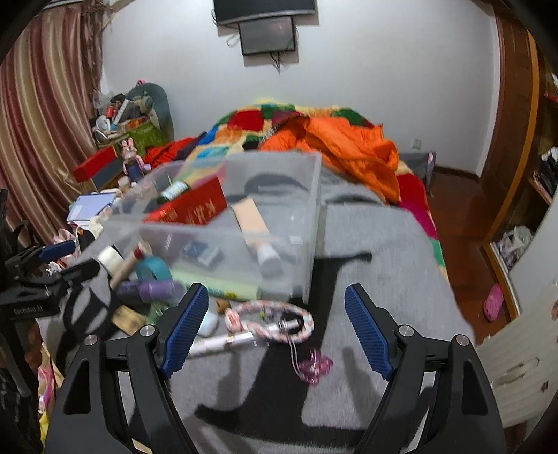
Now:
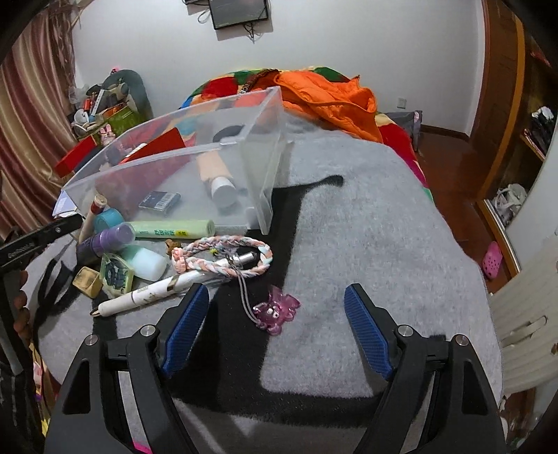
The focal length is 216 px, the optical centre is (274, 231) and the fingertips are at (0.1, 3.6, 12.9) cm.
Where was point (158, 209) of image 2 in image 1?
[202, 262]
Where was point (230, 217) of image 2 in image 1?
[273, 282]
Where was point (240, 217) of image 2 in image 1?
[283, 284]
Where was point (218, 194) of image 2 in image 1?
[265, 264]
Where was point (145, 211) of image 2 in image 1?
[187, 260]
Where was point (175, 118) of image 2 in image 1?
[216, 166]
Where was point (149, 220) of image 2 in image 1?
[194, 272]
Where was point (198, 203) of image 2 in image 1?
[242, 264]
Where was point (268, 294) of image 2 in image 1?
[310, 354]
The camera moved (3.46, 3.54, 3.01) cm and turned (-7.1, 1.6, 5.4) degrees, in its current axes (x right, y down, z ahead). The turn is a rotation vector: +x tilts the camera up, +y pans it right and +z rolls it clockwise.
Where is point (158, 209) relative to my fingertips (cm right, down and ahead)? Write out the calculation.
In image 1: (202, 262)
Lens distortion: too large to triangulate
Depth by eye ≈ 16.7 cm
Right of the camera ≈ -10.0 cm
Down from the camera ≈ -1.9 cm
From the fingertips = (right, down, depth) - fingertips = (-10.0, -1.9, 16.7) - (0.1, 3.6, 12.9) = (-10.1, -5.5, 3.8) cm
Is that point where the fingertips would close? no
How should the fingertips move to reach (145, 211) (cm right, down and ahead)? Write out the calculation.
In image 1: (187, 260)
Lens distortion: too large to triangulate
Depth by eye ≈ 17.0 cm
Right of the camera ≈ -11.7 cm
Down from the camera ≈ -1.8 cm
From the fingertips = (right, down, depth) - fingertips = (-11.7, -1.8, 17.0) - (0.1, 3.6, 12.9) = (-11.8, -5.4, 4.1) cm
Is that point where the fingertips would close? no
